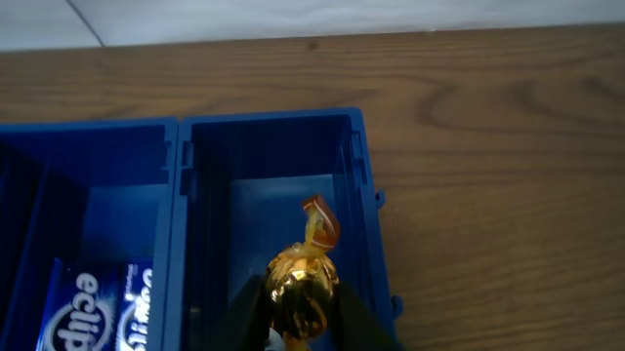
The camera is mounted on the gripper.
Question: Tell me the sideways offset of the glossy blue moulded-plastic tray at [181, 195] relative to the end effector. I need it in mm. No need to be exact.
Answer: 65 mm left

Question: Along the approach vector, what's the offset from the TCP to the glossy blue moulded-plastic tray at [181, 195]? I need it in mm. No need to be exact.
Answer: 60 mm

Question: Give the lateral move that would center the gripper on the flat dark-blue candy packet at [93, 302]. I need it in mm. No need to be exact.
Answer: 125 mm left

Question: Distance the end effector must still advance to draw level with the flat dark-blue candy packet at [93, 302]? I need it in mm. No need to be exact.
Answer: 50 mm

Question: Wrist camera view: which way, up or down, to aim the gripper at the flat dark-blue candy packet at [93, 302]?
Answer: Down

